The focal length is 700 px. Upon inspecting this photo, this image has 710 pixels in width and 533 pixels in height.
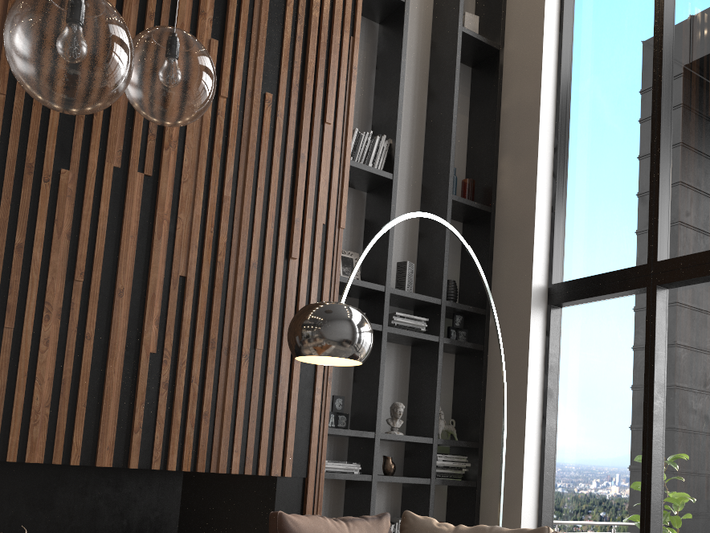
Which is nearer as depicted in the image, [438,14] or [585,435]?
[585,435]

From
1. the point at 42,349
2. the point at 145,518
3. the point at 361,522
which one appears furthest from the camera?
the point at 145,518

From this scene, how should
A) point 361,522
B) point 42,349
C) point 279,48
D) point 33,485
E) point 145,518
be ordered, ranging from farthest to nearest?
1. point 279,48
2. point 145,518
3. point 33,485
4. point 42,349
5. point 361,522

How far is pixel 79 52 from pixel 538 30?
4966mm

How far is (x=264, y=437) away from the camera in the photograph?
4.07 metres

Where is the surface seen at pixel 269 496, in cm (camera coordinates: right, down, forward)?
(-52, 137, 407)

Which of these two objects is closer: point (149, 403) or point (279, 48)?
point (149, 403)

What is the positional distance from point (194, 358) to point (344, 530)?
4.49 ft

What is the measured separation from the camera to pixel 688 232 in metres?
4.50

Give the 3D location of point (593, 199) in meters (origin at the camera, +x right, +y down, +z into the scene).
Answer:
(1.72, -0.47, 5.22)

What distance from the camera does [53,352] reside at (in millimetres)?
3548

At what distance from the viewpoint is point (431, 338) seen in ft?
16.8

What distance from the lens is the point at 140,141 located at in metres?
4.01

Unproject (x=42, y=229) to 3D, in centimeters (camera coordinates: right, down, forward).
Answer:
(-158, -18, 363)

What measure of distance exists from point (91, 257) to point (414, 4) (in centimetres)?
359

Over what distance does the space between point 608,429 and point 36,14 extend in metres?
4.27

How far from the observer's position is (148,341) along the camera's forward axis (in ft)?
12.4

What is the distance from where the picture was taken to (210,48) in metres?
4.38

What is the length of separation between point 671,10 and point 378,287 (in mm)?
2655

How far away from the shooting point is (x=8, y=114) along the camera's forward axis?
3.69m

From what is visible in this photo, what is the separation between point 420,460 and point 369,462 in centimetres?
52

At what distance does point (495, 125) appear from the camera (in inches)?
230

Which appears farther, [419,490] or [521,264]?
[521,264]
